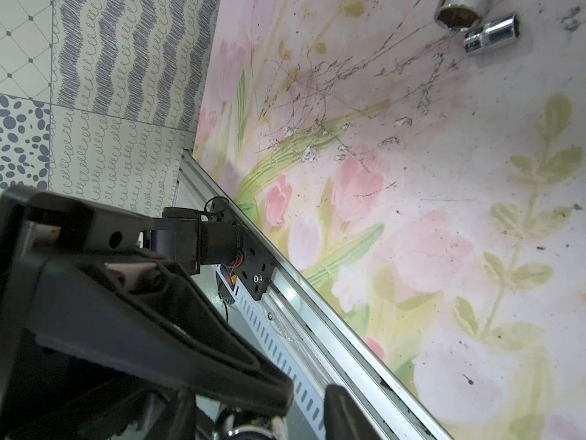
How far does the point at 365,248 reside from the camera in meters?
0.318

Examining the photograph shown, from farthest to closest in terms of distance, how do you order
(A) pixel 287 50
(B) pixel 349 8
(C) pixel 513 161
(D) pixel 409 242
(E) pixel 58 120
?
(E) pixel 58 120 > (A) pixel 287 50 > (B) pixel 349 8 > (D) pixel 409 242 > (C) pixel 513 161

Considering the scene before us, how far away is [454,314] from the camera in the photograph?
25.6cm

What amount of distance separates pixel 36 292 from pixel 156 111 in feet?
2.005

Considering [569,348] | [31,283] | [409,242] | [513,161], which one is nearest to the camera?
[31,283]

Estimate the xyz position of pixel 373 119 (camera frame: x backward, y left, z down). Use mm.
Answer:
(-313, -75, -90)

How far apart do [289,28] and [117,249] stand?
38.1cm

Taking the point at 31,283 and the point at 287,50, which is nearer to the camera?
the point at 31,283

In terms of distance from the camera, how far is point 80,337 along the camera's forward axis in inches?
3.25

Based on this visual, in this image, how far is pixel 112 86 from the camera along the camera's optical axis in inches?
21.44

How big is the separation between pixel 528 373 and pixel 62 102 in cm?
70.0

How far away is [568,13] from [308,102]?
0.228 meters

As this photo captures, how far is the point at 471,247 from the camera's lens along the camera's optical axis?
0.814ft

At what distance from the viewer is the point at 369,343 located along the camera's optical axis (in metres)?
0.310

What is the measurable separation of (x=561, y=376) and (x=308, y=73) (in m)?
0.344

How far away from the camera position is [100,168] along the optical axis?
0.593 meters

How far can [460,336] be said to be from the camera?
0.253 meters

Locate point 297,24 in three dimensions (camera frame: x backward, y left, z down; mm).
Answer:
(-399, -2, -230)

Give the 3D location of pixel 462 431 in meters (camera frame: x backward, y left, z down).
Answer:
(-0.249, -0.127, 0.151)

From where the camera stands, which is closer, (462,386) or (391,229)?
(462,386)

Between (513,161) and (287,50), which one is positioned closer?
(513,161)

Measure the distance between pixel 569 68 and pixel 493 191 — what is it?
0.076 meters

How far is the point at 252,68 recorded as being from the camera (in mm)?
474
